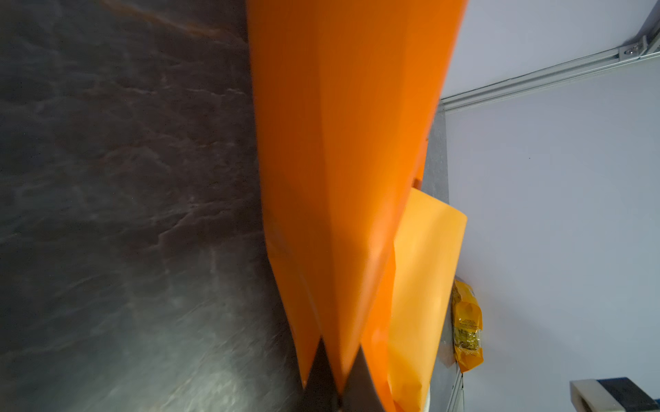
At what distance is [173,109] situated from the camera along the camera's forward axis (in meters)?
0.113

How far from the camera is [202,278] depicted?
121mm

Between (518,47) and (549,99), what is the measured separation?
0.612 ft

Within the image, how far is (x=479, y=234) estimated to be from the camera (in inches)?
26.66

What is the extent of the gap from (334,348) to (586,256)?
774 millimetres

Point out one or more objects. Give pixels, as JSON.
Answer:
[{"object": "wrap", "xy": [339, 142]}]

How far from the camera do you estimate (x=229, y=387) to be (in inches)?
5.09

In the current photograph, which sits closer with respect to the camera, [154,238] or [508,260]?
[154,238]

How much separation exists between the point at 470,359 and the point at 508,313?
6.83 inches

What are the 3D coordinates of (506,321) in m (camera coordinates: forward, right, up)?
(0.649, 0.484, -0.312)

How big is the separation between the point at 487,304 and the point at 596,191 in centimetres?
36.8

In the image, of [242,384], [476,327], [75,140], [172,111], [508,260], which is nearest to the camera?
[75,140]

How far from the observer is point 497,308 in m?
0.661

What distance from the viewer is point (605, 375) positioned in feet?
1.777

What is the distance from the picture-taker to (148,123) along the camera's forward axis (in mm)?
105

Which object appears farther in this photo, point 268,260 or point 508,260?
point 508,260

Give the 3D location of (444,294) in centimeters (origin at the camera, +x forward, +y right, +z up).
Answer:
(16.7, 8.0, -6.2)

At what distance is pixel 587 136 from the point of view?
545mm
